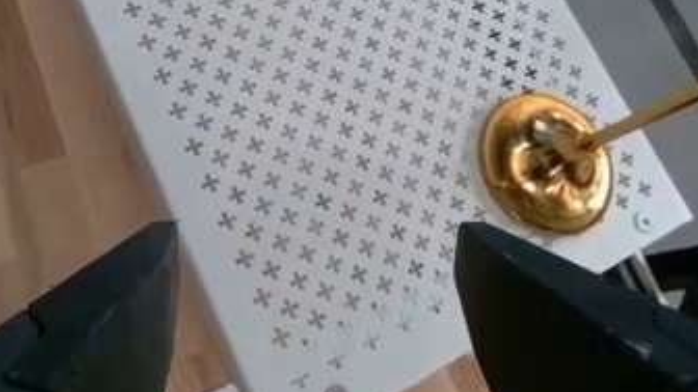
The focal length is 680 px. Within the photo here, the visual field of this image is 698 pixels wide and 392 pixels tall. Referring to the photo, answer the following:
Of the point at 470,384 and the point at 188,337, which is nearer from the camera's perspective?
the point at 188,337

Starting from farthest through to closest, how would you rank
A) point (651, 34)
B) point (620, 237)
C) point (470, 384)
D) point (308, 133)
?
point (651, 34), point (470, 384), point (620, 237), point (308, 133)

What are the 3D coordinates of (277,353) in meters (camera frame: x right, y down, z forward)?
(-0.027, 0.058, 0.254)

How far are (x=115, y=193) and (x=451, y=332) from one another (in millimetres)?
221

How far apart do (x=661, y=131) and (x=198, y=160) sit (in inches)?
67.96

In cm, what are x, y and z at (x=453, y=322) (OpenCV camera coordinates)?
(4.1, 5.0, 28.4)

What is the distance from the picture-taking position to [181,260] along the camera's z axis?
256mm

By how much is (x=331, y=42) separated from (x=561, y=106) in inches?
4.46

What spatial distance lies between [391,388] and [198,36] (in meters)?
0.160

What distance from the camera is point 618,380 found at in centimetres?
7.2

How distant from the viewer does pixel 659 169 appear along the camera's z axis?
1.133 ft

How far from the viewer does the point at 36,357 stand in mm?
61

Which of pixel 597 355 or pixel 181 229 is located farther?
pixel 181 229

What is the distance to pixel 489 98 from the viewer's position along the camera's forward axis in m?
0.320

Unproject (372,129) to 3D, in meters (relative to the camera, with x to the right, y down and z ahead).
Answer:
(0.009, -0.029, 0.292)

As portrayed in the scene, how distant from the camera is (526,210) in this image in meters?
0.303

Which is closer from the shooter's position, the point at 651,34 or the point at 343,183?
the point at 343,183

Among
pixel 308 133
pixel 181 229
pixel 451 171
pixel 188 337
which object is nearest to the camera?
pixel 181 229

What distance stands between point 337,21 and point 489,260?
22.2 centimetres

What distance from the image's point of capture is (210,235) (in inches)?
10.05

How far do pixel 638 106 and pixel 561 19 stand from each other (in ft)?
5.073

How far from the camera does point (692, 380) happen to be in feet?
0.213

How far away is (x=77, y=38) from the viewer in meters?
0.408
